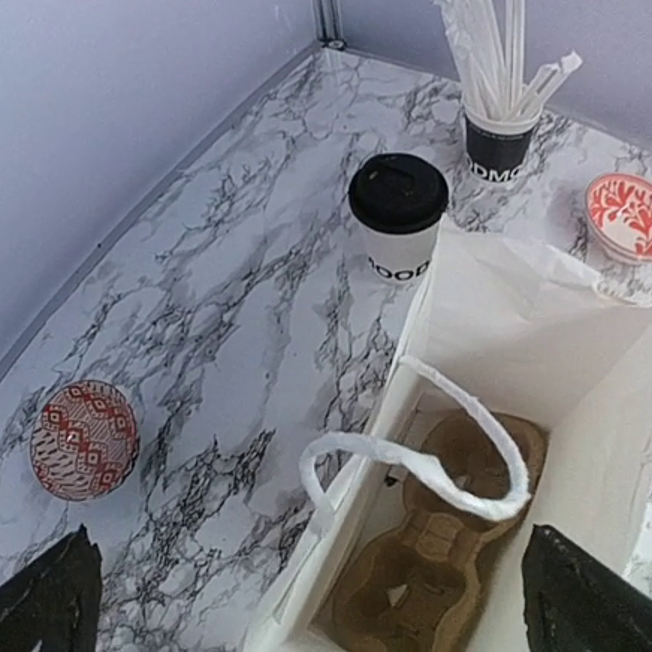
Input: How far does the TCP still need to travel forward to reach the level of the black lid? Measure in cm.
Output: 36.0 cm.
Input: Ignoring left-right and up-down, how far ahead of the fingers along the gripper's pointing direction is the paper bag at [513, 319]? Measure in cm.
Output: 15.5 cm.
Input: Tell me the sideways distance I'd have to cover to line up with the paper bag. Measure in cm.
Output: 10.4 cm to the right.
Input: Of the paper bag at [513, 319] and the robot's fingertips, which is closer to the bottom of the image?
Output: The robot's fingertips.
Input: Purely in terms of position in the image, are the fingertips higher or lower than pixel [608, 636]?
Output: Higher.
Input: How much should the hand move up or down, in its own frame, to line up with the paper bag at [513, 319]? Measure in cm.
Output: 2.1 cm down.
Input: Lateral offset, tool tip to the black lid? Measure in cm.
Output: 7.6 cm to the right.
